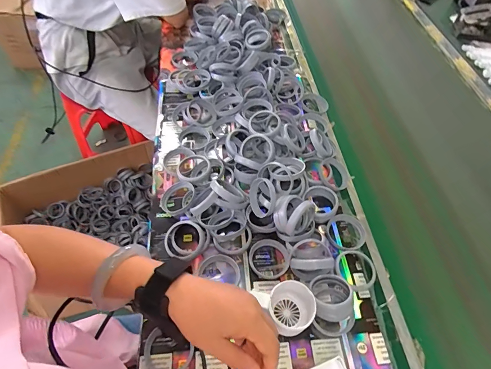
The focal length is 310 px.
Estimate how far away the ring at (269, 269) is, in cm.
46.2
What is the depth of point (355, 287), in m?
0.45
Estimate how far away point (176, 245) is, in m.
0.46
